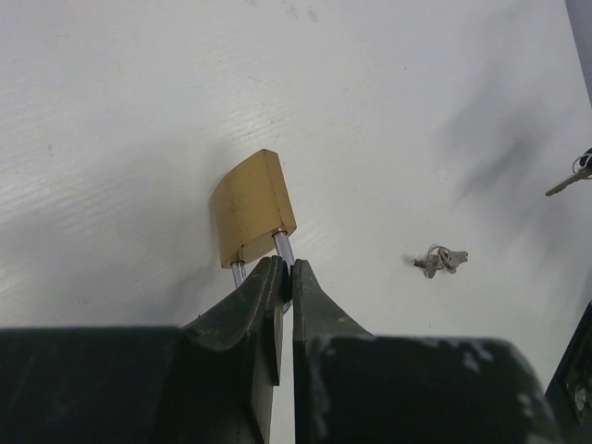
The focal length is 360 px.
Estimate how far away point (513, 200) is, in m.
0.383
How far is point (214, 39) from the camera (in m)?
0.201
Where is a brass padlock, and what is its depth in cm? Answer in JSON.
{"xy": [253, 215], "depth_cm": 15.8}
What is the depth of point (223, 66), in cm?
20.3
